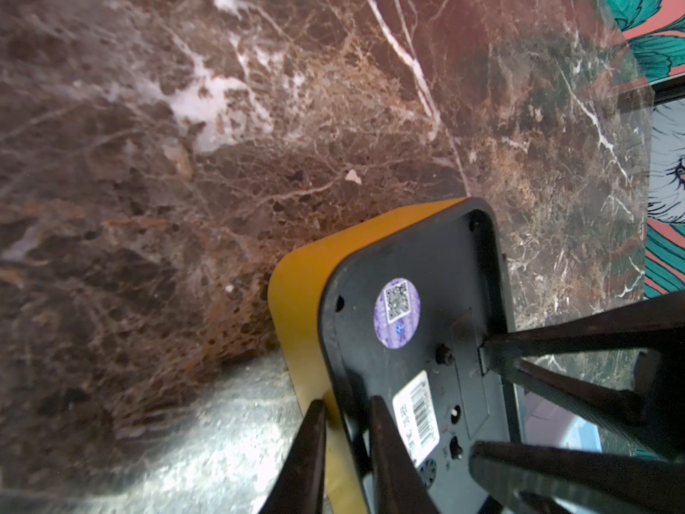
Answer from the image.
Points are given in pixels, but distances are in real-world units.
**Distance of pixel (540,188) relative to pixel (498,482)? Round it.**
23 centimetres

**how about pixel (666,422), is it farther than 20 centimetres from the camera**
no

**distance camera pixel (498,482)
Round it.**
10 centimetres

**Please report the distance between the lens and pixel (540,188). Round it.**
25 centimetres

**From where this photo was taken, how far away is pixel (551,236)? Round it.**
27 centimetres

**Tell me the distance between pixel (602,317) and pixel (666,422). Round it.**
4 centimetres

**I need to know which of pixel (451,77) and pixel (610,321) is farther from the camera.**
pixel (451,77)

